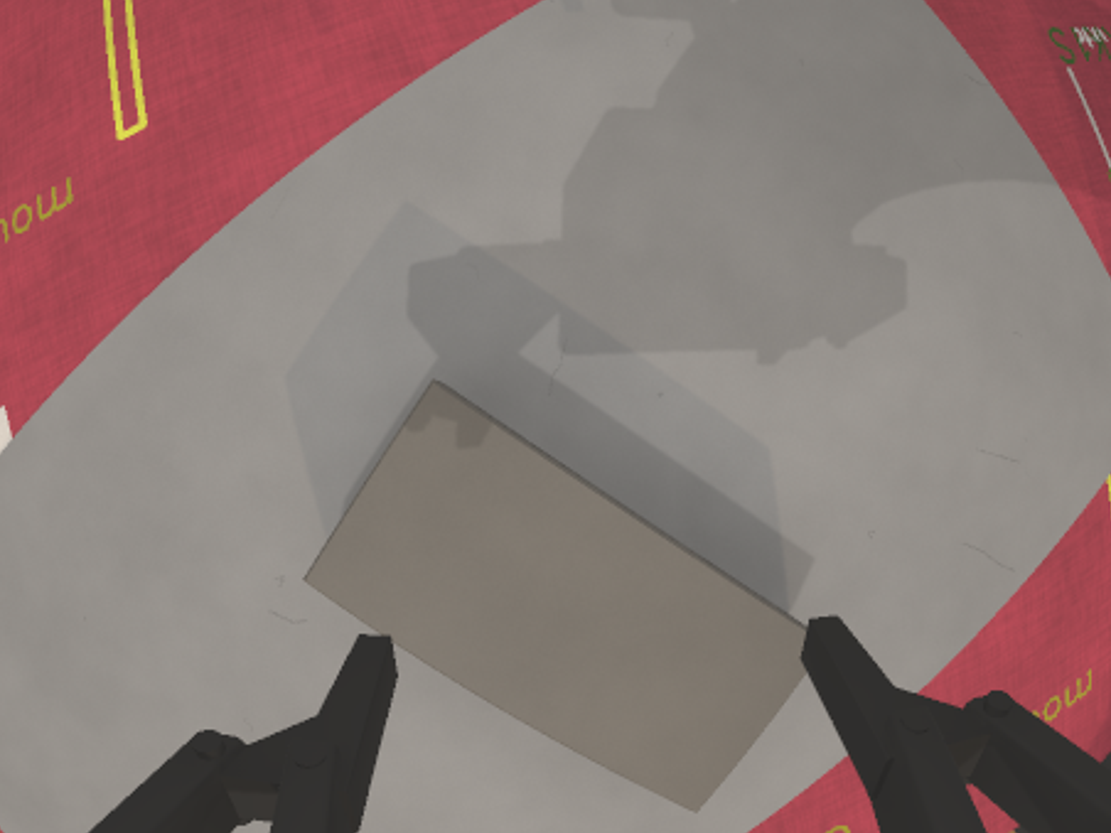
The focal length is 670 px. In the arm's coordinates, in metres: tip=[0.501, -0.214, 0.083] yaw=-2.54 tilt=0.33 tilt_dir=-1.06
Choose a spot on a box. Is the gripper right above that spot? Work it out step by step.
Box: pixel (559, 603)
Where the gripper would land: (574, 573)
Error right in the picture ≈ -0.004 m
Error up in the picture ≈ -0.007 m
Picture right, in the arm's axes = (cos(yaw), sin(yaw)) = (cos(-2.54), sin(-2.54)) = (-0.824, -0.566)
Picture up, in the arm's axes = (-sin(yaw), cos(yaw)) = (0.566, -0.824)
Move = error right × picture right + error up × picture up = -0.004 × (-0.824, -0.566) + (-0.007) × (0.566, -0.824) = (-0.001, 0.008) m
Goal = tip + move = (0.501, -0.214) + (-0.001, 0.008) = (0.500, -0.206) m
Length of the move = √((-0.001)² + 0.008²) = 0.008 m
Lined up (within 0.02 m)? 0.008 < 0.02, so yes
